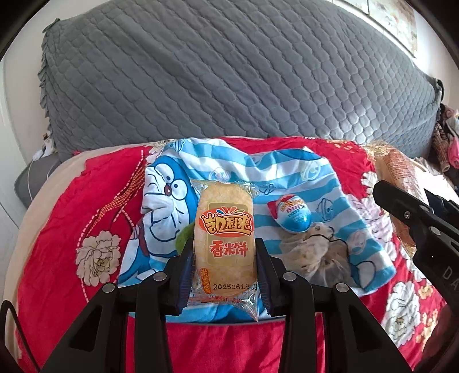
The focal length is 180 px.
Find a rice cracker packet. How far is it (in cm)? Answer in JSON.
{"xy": [225, 276], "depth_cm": 9.3}
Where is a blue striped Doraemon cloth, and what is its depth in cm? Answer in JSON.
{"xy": [300, 172], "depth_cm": 26.7}
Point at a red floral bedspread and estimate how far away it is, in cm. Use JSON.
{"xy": [85, 235], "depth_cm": 21.6}
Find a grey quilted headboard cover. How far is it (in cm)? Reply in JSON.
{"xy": [129, 71], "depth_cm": 35.1}
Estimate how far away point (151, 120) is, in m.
0.450
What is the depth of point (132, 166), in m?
0.348
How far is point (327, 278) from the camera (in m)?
0.166
